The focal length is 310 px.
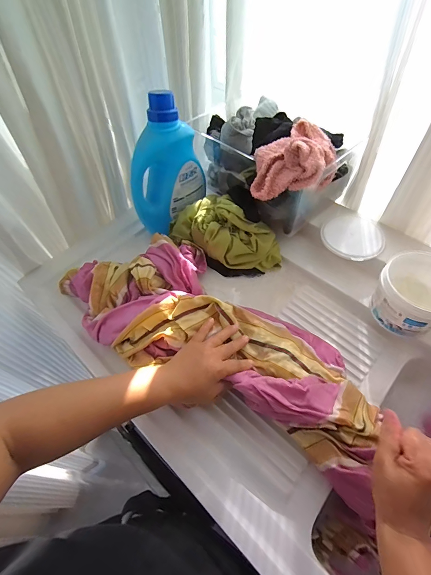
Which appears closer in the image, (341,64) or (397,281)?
(397,281)

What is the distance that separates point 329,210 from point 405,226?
6.26 inches

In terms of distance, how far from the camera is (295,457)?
461mm

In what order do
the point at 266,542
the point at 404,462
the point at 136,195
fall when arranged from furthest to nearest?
the point at 136,195
the point at 266,542
the point at 404,462

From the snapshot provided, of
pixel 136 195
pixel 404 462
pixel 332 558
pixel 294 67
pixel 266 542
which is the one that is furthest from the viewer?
pixel 294 67

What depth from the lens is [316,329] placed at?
58.6cm

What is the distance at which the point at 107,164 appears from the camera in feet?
2.24

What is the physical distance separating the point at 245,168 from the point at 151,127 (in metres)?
0.27

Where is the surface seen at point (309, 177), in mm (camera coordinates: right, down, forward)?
(157, -184, 512)

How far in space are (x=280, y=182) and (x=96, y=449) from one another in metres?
1.50

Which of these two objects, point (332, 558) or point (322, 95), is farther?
point (322, 95)

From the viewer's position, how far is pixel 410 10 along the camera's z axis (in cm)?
41.5

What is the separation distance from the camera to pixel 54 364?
80.7 centimetres

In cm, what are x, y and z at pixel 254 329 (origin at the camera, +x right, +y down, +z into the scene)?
(6.7, 7.1, 51.8)

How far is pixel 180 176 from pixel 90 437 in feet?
1.65

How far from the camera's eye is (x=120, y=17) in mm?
515

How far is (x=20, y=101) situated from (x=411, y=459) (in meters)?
0.73

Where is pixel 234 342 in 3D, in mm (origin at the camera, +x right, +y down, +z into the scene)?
(30, 89, 493)

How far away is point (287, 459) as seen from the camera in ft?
1.51

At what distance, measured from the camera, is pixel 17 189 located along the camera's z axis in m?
0.62

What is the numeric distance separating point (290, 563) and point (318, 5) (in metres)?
0.98

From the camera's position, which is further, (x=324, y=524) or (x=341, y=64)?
(x=341, y=64)

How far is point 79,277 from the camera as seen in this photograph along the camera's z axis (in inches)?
24.24
